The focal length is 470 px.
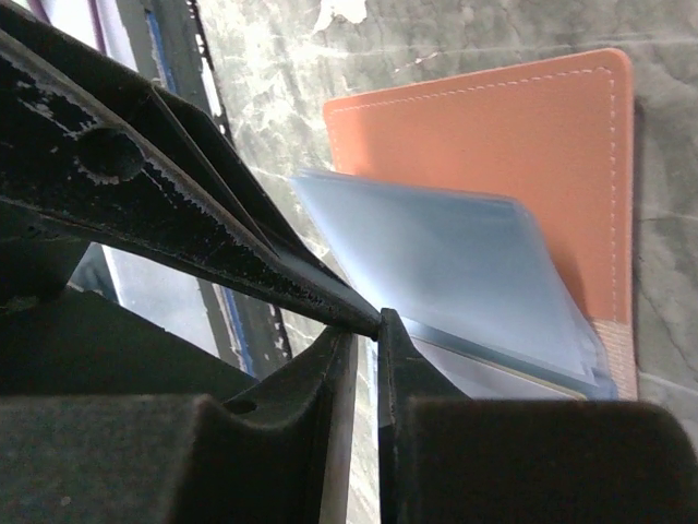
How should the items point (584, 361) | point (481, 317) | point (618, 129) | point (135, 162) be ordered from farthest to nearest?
point (481, 317)
point (584, 361)
point (618, 129)
point (135, 162)

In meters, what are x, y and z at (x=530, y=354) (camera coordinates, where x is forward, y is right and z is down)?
(0.135, 0.053, 0.027)

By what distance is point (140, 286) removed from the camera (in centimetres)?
57.4

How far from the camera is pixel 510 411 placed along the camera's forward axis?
32 millimetres

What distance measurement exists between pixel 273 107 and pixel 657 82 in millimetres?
171

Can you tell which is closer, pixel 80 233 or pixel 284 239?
pixel 80 233

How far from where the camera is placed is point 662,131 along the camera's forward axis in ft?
0.315

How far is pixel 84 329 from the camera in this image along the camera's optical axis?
0.399ft

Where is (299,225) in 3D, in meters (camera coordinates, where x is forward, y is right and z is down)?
(0.236, -0.024, -0.018)

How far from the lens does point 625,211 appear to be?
105 millimetres

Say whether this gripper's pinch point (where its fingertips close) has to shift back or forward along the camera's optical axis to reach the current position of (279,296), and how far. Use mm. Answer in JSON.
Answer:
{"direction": "back", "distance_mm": 43}

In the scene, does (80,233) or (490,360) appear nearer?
(80,233)

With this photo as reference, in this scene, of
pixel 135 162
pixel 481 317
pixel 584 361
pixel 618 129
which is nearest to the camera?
pixel 135 162

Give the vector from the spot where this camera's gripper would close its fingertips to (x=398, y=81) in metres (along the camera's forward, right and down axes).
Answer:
(0.007, 0.011, -0.078)

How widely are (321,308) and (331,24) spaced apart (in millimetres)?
120

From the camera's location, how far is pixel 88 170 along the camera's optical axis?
7.3 centimetres

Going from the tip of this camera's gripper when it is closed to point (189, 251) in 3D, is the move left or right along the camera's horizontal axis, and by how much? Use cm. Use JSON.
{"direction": "left", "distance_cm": 3.6}

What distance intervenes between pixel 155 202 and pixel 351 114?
109mm

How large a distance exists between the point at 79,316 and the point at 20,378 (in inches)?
1.23

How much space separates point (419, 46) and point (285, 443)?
135mm

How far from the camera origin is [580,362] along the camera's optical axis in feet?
0.399

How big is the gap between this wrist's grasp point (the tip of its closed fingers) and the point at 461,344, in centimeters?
3.5

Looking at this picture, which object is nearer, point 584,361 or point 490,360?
point 584,361

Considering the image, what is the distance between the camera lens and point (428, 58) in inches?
5.68

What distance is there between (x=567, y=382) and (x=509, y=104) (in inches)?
3.06

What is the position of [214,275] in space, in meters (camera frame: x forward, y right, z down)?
(0.098, -0.027, 0.003)

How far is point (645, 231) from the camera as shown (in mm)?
104
